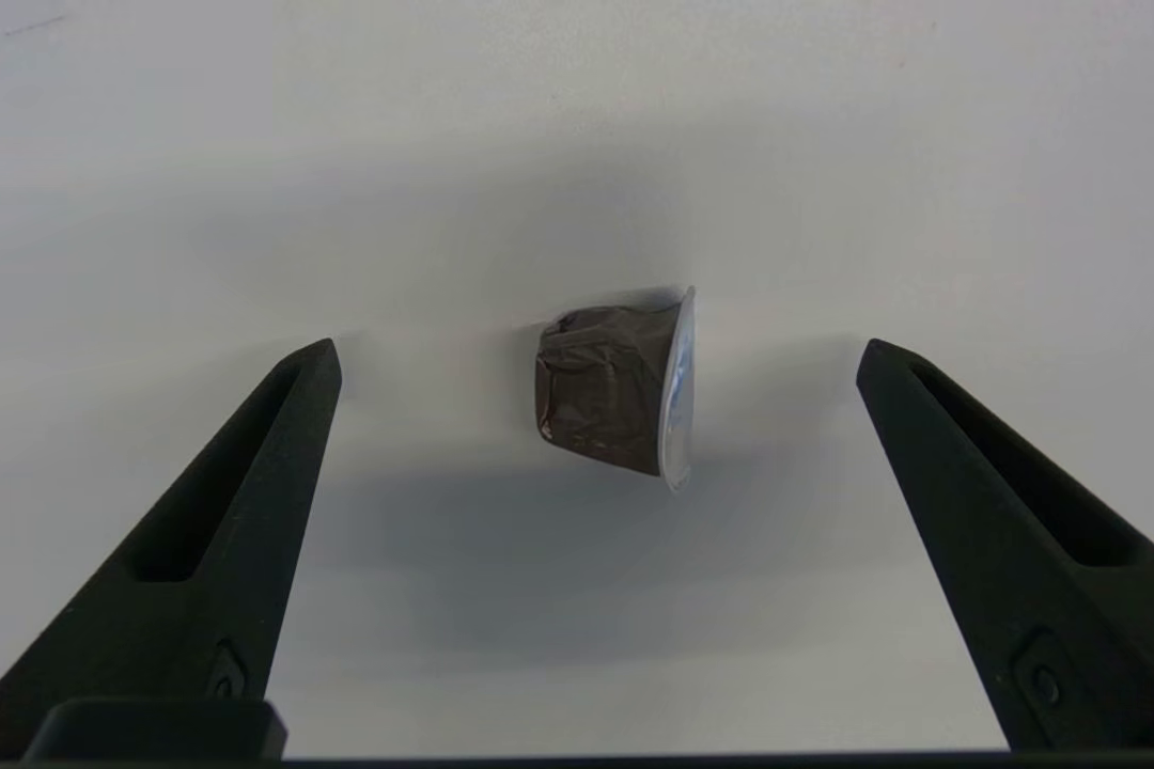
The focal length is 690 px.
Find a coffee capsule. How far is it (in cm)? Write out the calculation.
Position in the image: (617, 387)
Endpoints: (612, 465), (615, 303)
Apparent size = √((615 - 612)² + (465 - 303)²) = 162 px
Real size ≈ 2.9 cm
Depth = focal length · real size / apparent size = 690 · 2.9 / 162 = 12.4 cm
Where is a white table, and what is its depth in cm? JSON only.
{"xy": [76, 160], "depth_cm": 12.1}
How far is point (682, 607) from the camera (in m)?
0.155
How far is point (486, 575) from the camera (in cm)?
15.1
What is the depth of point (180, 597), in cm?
7.0
